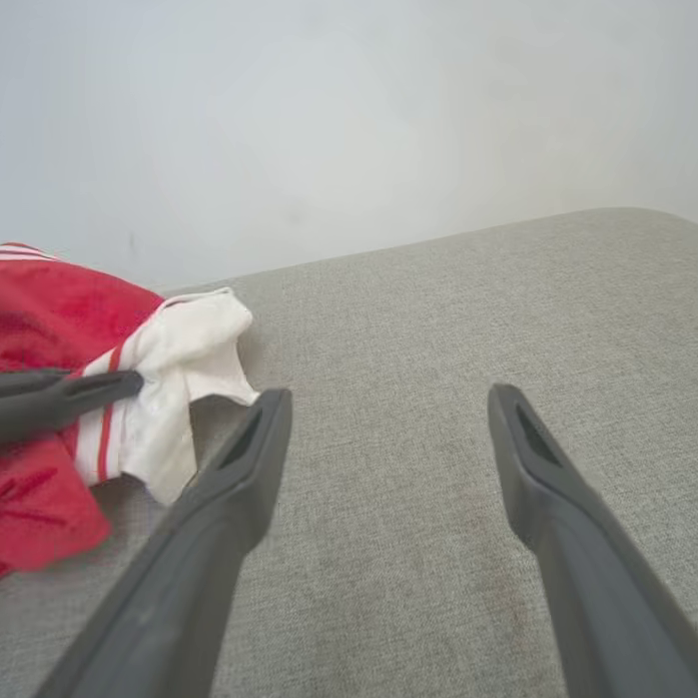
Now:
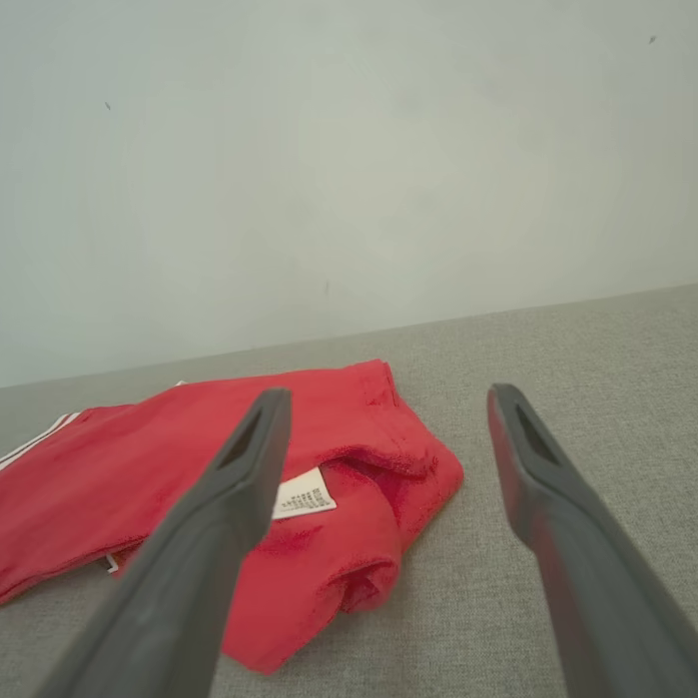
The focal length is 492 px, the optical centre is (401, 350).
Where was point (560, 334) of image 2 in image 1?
[364, 279]
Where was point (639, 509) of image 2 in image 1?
[407, 442]
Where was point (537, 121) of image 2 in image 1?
[344, 58]
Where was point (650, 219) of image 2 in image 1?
[466, 163]
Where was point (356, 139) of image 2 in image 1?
[142, 73]
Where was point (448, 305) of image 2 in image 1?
[273, 259]
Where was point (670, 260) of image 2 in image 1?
[488, 204]
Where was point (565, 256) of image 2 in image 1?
[388, 203]
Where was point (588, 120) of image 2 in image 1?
[396, 59]
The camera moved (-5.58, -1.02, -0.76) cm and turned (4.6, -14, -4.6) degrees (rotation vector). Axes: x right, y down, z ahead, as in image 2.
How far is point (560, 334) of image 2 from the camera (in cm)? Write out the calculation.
Match in image 1: (364, 279)
Lens distortion: small
Corrected for the turn = (364, 279) rotated by (-4.6, 14, 4.6) degrees = (489, 321)
Parallax in x = 489 - 560 = -71 px
Pixels from centre = 489 - 401 = 88 px
Depth = (focal length · move right - pixels from centre · move ahead) / parallax = (492 · (-5.58) - 88 · (-0.76)) / (-71) = (-2745.36 - (-66.88)) / (-71) = -2678.48 / (-71) = 37.7 cm
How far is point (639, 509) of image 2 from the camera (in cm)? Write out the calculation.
Match in image 1: (407, 442)
Lens distortion: small
Corrected for the turn = (407, 442) rotated by (-4.6, 14, 4.6) degrees = (522, 493)
Parallax in x = 522 - 639 = -117 px
Pixels from centre = 522 - 401 = 121 px
Depth = (focal length · move right - pixels from centre · move ahead) / parallax = (492 · (-5.58) - 121 · (-0.76)) / (-117) = (-2745.36 - (-91.96)) / (-117) = -2653.4 / (-117) = 22.7 cm
